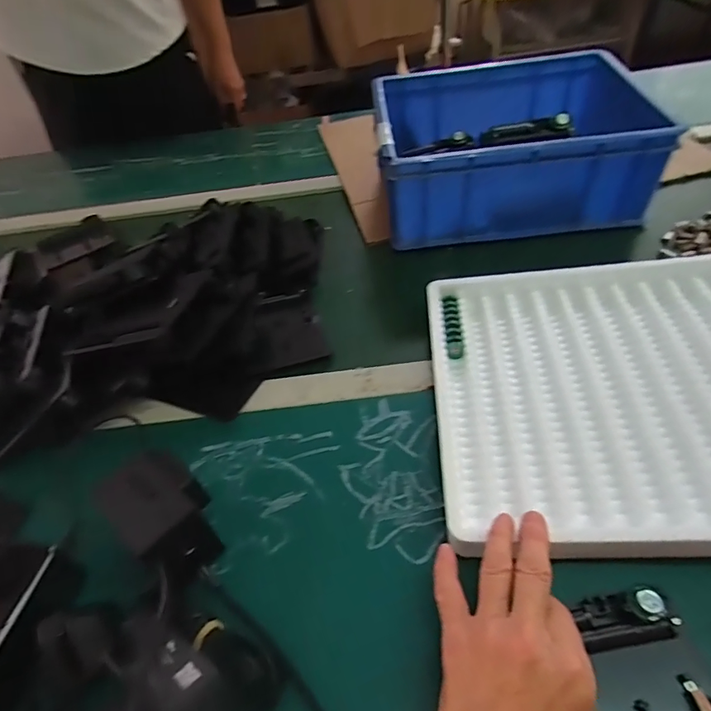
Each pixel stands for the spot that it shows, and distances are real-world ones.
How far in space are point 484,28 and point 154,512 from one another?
2.424 meters

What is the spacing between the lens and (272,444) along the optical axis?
43.3 centimetres

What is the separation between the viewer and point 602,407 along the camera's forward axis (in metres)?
0.395

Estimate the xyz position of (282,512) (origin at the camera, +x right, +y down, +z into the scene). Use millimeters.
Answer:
(-59, 127, 385)

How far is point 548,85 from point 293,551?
736 millimetres

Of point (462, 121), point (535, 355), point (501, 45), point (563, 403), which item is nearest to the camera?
point (563, 403)

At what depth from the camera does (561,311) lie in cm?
47.8

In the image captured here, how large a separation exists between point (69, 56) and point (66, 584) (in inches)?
41.51

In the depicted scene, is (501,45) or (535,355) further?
(501,45)

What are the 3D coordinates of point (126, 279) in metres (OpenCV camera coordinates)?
(-0.245, -0.081, 0.511)

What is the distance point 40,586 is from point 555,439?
39.1cm

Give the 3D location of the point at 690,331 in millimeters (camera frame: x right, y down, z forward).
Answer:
(307, -22, 436)

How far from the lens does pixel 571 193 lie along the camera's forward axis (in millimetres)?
580

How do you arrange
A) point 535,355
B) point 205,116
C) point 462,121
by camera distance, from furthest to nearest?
point 205,116, point 462,121, point 535,355

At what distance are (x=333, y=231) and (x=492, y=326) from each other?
0.324 m

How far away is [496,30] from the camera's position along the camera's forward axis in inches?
78.85

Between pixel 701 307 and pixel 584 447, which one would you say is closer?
pixel 584 447

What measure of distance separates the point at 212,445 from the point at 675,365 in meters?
0.416

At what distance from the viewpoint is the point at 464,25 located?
216.5 centimetres

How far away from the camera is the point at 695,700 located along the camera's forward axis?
27.1 centimetres

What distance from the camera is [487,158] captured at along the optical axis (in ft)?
1.780

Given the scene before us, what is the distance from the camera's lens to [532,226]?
0.613 m

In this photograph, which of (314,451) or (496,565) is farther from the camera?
(314,451)
